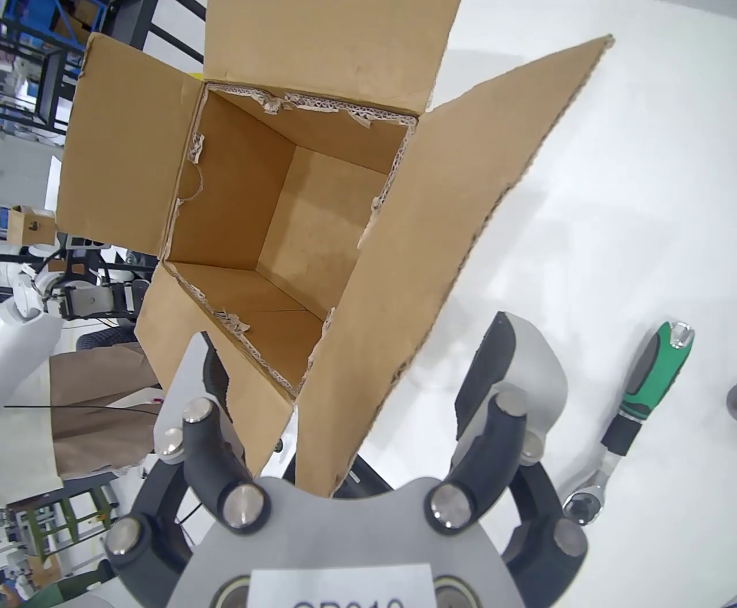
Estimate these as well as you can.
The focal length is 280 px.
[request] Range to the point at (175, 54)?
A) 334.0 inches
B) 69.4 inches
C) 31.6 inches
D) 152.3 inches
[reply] B)
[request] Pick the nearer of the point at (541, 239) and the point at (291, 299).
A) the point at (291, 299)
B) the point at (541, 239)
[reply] B)
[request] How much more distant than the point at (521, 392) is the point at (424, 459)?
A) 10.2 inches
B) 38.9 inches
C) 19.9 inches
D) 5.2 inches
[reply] A)
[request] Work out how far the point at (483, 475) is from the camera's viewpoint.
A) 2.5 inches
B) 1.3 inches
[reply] A)
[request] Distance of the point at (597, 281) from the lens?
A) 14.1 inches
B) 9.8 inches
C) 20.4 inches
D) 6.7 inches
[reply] B)
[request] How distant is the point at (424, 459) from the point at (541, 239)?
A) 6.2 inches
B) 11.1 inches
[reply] B)
